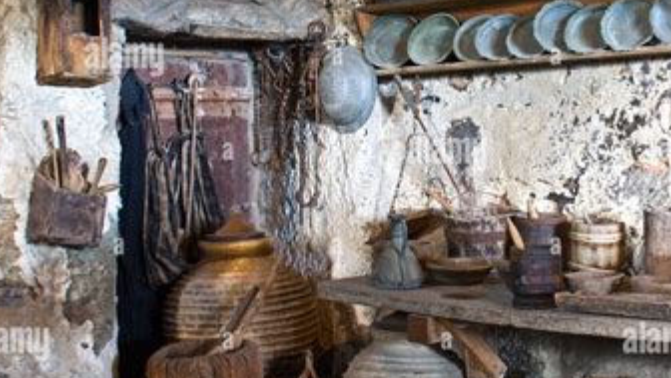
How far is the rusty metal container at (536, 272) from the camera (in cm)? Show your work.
Opposite edges: (536, 245), (536, 308)
Real size ≈ 24.4 cm
Size in the image = 308 - 245 = 63 px
Focal length ≈ 1130 px
Depth = focal length * real size / size in the image = 1130 * 24.4 / 63 = 437.7 cm
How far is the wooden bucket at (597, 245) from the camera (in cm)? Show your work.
Opposite edges: (567, 246), (626, 246)
Real size ≈ 24.2 cm
Size in the image = 626 - 567 = 59 px
Depth = focal length * real size / size in the image = 1130 * 24.2 / 59 = 463.5 cm
